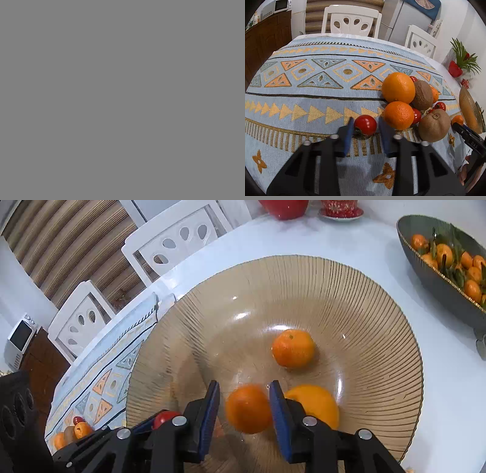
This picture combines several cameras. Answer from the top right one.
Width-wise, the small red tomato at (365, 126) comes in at 0.028m.
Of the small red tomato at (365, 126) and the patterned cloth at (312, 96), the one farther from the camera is the patterned cloth.
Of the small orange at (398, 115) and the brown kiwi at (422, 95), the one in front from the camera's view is the small orange.
